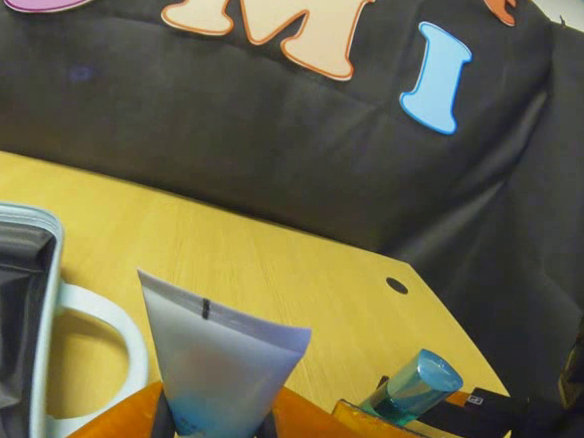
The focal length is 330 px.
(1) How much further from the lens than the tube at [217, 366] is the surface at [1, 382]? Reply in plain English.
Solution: Roughly 4.9 centimetres farther from the camera.
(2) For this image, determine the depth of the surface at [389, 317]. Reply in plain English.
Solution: 46.1 centimetres or so.
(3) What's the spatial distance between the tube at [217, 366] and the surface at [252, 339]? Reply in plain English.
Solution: Approximately 1.5 centimetres.
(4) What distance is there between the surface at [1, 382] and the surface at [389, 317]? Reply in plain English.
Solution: Roughly 48.9 centimetres in a straight line.
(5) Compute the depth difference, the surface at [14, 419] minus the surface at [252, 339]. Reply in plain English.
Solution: About 3.4 centimetres further away.
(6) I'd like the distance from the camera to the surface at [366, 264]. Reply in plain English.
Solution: That's 62.8 centimetres.
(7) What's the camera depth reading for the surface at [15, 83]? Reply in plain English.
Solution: I'd say 37.4 centimetres.
